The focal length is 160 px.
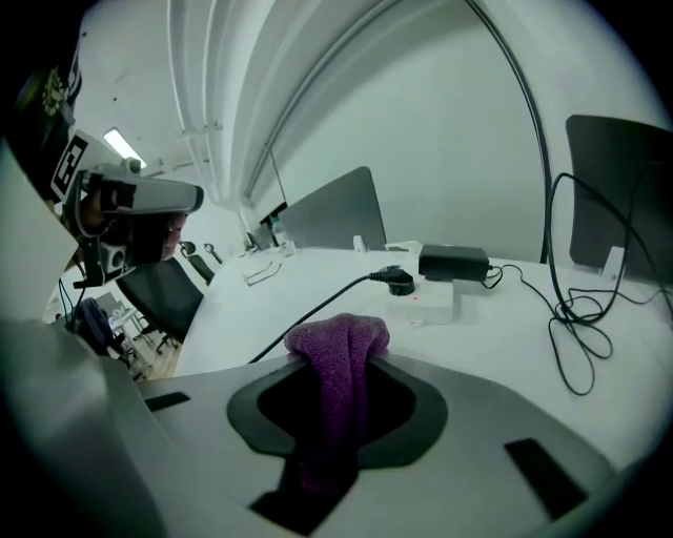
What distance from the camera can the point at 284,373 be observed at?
6.8cm

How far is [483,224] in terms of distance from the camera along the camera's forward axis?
41.4 centimetres

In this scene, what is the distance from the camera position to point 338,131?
67.7cm

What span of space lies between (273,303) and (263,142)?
1.643 metres

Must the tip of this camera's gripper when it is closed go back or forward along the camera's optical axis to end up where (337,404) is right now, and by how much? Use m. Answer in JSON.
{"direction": "back", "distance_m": 0.030}

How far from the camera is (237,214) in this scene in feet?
10.014

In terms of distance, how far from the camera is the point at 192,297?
20.56 inches

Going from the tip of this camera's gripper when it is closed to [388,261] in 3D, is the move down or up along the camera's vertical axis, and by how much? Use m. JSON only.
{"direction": "up", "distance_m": 0.071}

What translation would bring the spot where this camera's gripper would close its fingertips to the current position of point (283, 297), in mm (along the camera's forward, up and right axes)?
(272, -22, -134)

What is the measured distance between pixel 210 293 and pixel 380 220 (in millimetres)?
802

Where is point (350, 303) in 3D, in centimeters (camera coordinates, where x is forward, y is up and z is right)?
(27.9, -6.3, 1.9)

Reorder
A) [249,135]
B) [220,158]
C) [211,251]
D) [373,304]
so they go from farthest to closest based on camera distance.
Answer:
[211,251] → [220,158] → [249,135] → [373,304]

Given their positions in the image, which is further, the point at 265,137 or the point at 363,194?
the point at 265,137

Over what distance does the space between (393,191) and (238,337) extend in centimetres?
72.7

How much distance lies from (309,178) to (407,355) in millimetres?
1177

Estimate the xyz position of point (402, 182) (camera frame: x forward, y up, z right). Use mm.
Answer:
(578, 348, 252)

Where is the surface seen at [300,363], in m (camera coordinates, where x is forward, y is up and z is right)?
(0.082, -0.054, -0.023)

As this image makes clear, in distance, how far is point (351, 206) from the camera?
483 mm

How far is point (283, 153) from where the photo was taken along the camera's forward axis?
1151mm

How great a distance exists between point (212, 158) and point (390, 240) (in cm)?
214.7

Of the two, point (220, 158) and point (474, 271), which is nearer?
point (474, 271)

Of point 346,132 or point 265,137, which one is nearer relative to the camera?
point 346,132

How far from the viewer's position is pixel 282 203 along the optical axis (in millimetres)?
1556

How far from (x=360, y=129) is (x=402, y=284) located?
0.759 m

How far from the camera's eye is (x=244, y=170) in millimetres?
1650

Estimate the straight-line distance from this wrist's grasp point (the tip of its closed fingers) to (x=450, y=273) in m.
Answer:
0.176

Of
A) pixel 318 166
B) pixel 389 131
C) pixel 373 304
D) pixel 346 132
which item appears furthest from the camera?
pixel 318 166
